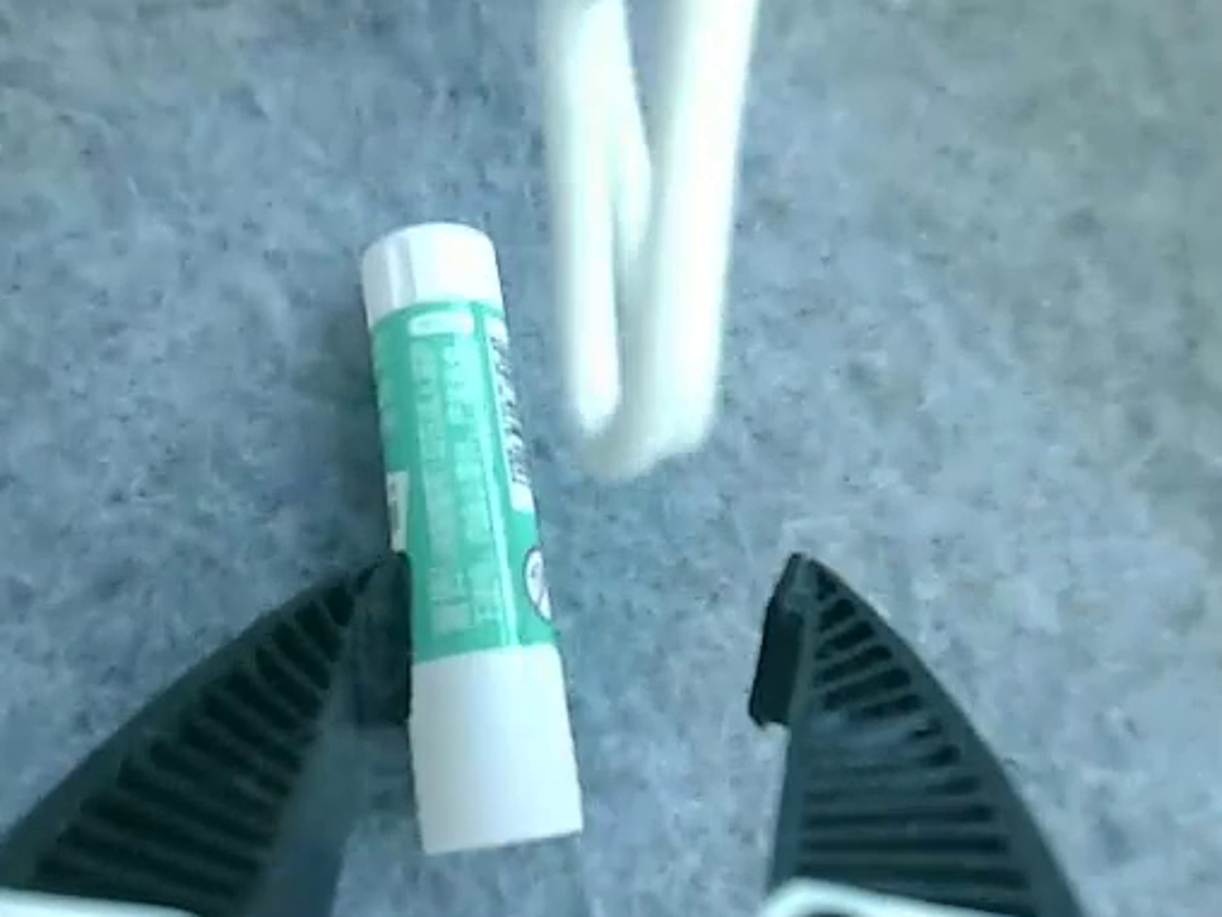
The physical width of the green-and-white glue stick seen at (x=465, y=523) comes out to 0.019 m.
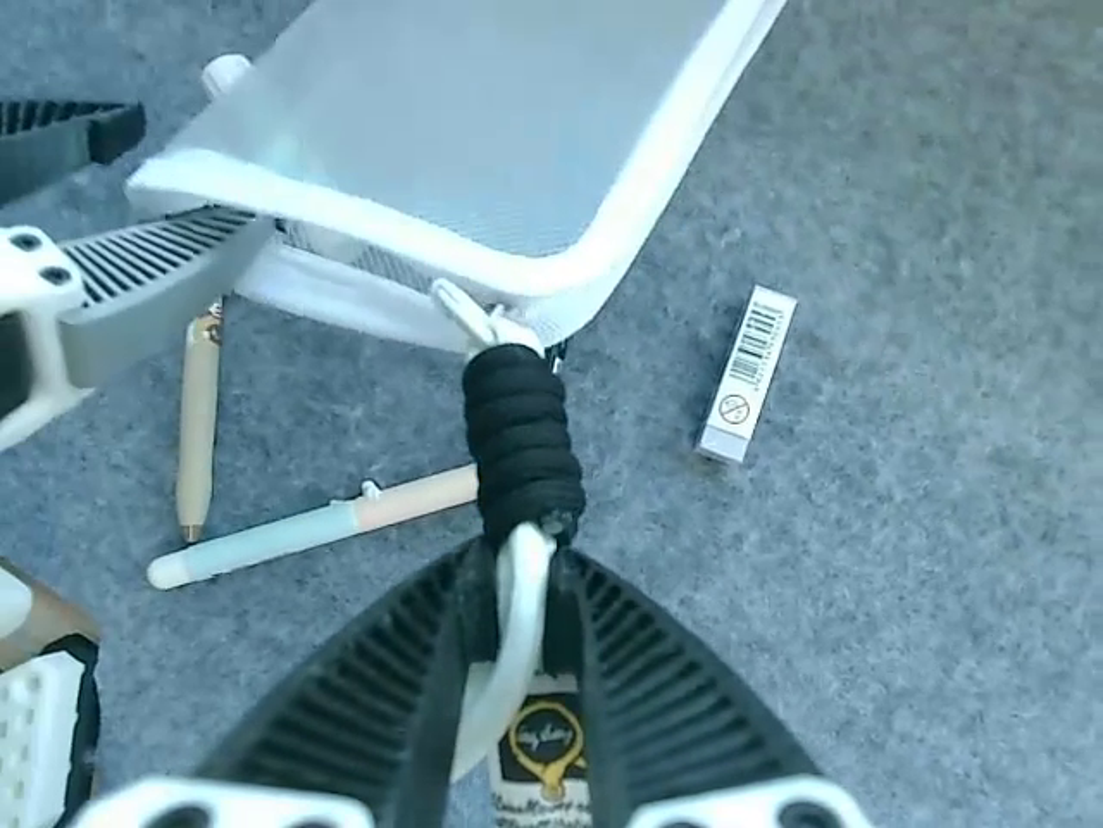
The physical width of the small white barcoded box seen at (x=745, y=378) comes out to 0.016 m.
